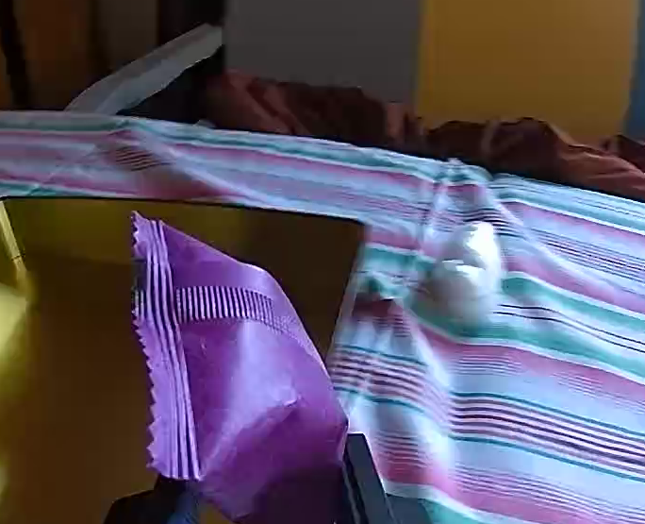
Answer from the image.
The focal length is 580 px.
Operator: what depth is the purple snack packet at (239, 383) at
Answer in a sentence.
Robot: It's about 0.091 m away.
Operator: what depth is the white ball at (471, 265) at
Answer in a sentence.
Robot: It's about 0.340 m away.
Operator: what depth is the dark red blanket at (551, 147) at
Answer in a sentence.
Robot: It's about 0.503 m away.
Operator: what depth is the spot at pixel (121, 415) at
Answer in a sentence.
Robot: It's about 0.277 m away.
